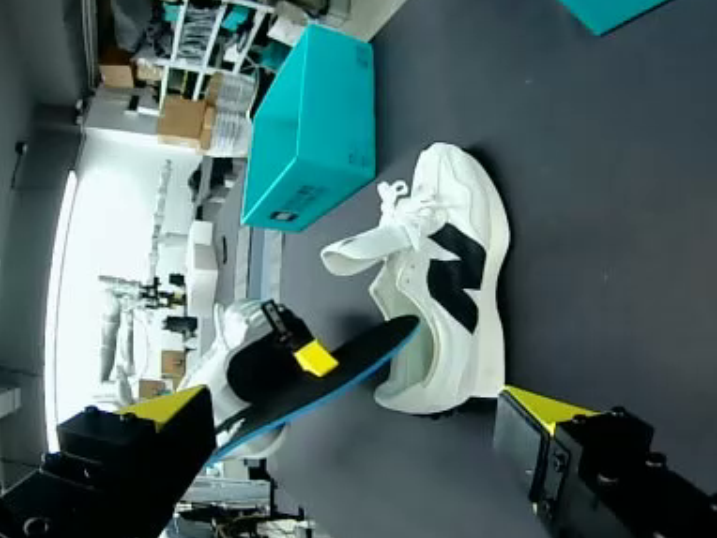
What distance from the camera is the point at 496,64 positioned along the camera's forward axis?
402 mm

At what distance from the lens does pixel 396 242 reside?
366 mm

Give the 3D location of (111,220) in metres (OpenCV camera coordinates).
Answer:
(-3.073, -0.575, 4.198)

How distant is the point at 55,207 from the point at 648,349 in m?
5.405

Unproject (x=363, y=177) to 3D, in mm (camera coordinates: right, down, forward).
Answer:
(8, -150, 632)

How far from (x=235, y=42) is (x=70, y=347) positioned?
156.29 inches

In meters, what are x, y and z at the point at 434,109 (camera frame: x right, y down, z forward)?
(0.106, -0.219, 0.506)

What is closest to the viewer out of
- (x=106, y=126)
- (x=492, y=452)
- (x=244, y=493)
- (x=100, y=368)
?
(x=492, y=452)

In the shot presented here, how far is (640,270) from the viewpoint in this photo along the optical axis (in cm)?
25.1

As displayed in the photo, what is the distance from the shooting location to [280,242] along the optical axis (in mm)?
1063

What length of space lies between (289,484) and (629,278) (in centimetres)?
88.6

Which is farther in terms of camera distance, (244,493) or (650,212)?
(244,493)

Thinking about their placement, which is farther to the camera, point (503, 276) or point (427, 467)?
point (427, 467)

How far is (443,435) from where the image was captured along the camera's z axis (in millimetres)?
431

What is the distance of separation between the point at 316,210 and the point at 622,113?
0.609 meters

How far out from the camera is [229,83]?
2.784 meters

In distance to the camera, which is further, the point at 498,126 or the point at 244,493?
the point at 244,493

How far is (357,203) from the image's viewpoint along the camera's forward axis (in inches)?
26.95

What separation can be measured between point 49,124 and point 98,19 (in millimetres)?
1538

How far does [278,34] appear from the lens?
313.6 cm

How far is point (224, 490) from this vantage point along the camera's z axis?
78.74 inches

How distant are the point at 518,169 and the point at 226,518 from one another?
2663 millimetres

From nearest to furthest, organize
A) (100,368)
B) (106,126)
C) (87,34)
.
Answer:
(100,368) → (87,34) → (106,126)
